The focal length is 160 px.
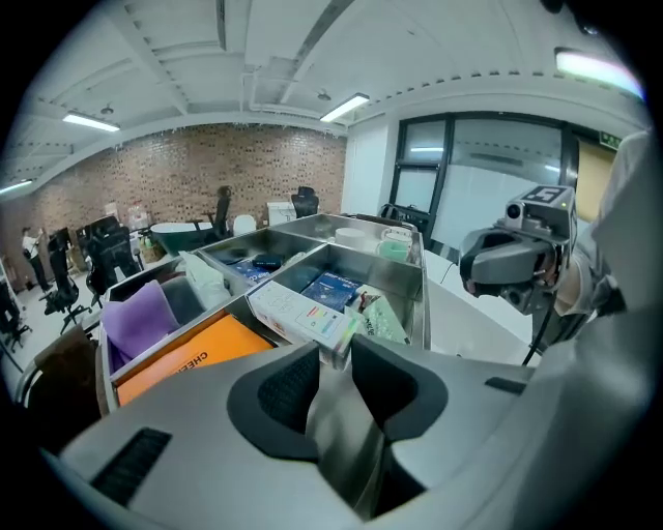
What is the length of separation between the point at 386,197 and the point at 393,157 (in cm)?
78.2

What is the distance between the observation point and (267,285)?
0.144 metres

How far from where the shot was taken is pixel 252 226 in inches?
104.34

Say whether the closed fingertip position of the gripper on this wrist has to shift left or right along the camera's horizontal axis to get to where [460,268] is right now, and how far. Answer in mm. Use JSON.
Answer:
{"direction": "right", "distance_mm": 104}

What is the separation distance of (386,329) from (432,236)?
2.701 metres

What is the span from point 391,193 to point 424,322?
10.731 ft

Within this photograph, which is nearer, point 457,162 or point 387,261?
point 387,261

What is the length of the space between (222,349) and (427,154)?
3.258 metres

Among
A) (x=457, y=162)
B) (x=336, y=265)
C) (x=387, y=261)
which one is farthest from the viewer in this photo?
(x=457, y=162)

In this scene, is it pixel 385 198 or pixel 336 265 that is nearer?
pixel 336 265

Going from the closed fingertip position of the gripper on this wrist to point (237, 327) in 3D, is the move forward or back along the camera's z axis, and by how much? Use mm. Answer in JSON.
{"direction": "forward", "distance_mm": 30}

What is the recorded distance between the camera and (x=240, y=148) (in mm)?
2340

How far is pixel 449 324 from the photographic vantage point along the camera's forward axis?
1.192 meters

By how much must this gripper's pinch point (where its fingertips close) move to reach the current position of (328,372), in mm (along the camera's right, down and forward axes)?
(-14, 86, 64)

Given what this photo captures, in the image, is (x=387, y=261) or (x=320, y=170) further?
(x=320, y=170)

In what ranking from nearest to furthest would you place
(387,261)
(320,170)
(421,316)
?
1. (421,316)
2. (387,261)
3. (320,170)

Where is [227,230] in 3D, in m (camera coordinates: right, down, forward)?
(-1.595, -0.479, 2.064)

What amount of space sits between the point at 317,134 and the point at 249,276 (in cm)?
384.2

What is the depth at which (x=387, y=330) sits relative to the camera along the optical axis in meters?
0.218

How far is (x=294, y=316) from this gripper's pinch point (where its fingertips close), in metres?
0.043

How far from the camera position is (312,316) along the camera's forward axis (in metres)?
0.122

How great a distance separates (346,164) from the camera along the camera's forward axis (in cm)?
344.9

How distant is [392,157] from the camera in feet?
8.411

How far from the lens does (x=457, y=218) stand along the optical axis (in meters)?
1.943

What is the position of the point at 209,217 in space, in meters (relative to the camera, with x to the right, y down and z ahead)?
(-1.994, -0.714, 2.086)

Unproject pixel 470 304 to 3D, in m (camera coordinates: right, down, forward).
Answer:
(1.107, 0.346, 1.009)

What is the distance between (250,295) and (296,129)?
382.8 centimetres
